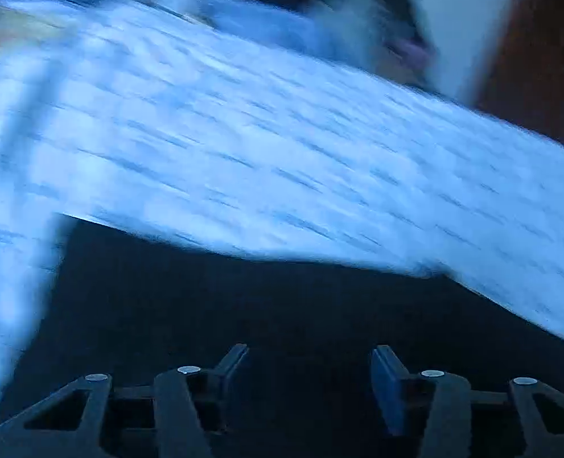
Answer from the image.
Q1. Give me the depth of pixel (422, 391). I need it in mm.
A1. Approximately 93 mm.

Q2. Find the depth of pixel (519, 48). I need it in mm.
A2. 2027 mm, roughly.

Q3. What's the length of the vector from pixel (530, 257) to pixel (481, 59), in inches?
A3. Just about 89.3 in.

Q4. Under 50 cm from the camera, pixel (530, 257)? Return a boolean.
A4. true

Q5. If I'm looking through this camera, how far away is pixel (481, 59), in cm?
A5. 218.2 cm or so.

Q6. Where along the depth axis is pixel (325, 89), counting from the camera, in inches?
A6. It's roughly 24.2 in from the lens.

